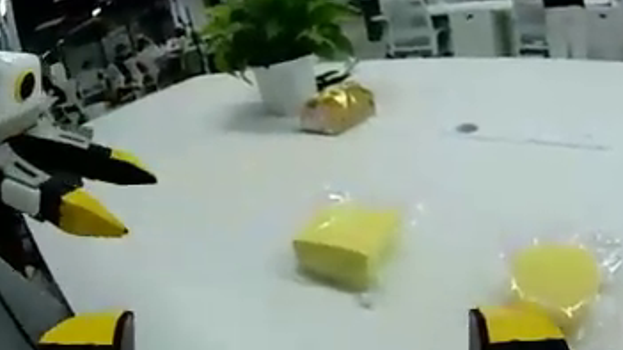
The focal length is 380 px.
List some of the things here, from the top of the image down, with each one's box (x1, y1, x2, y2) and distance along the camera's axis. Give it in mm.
white office chair: [383, 0, 438, 59], 3416 mm
white office chair: [135, 44, 162, 85], 4991 mm
white office chair: [122, 57, 153, 94], 4976 mm
gold foil package: [300, 82, 376, 135], 704 mm
yellow square sponge: [293, 203, 401, 291], 325 mm
yellow round sponge: [511, 243, 602, 336], 216 mm

